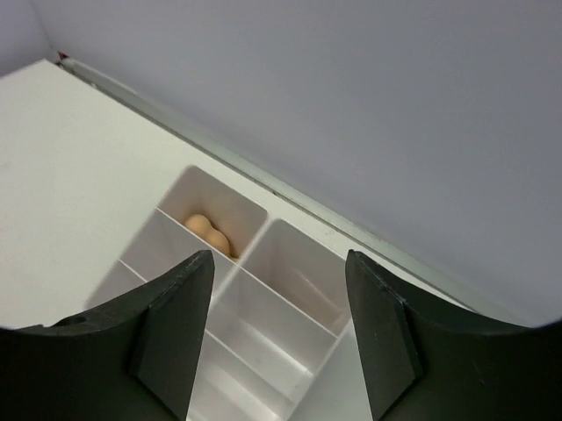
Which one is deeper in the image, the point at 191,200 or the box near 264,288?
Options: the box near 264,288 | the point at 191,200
the point at 191,200
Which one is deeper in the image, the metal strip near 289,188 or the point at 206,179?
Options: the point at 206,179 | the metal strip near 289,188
the metal strip near 289,188
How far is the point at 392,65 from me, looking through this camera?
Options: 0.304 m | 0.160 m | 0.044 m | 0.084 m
0.304 m
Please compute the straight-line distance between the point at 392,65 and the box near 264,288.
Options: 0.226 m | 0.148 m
0.226 m
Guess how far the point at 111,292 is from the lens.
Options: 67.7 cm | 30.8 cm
30.8 cm
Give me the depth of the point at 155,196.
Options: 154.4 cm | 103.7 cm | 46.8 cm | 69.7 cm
46.8 cm
